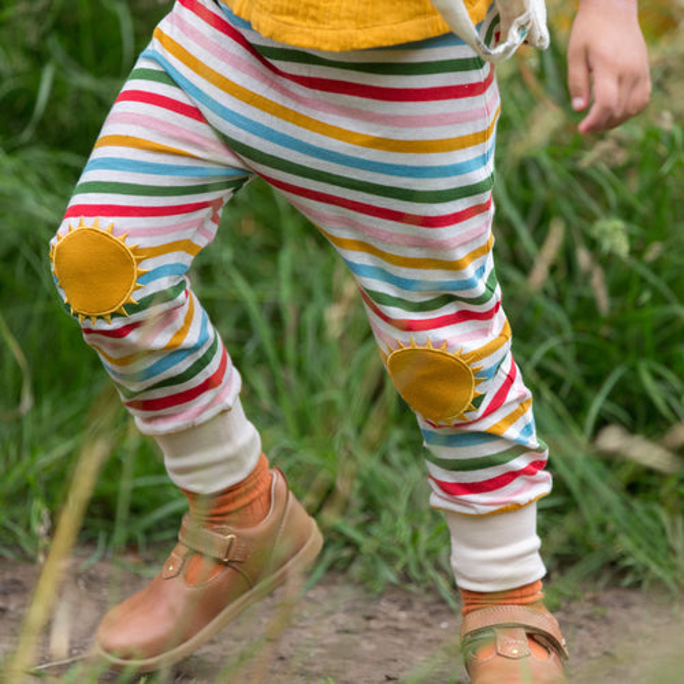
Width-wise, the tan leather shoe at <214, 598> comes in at 0.06 m.
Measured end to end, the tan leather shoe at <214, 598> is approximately 0.15 m.
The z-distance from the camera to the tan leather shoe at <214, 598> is 0.96 m.
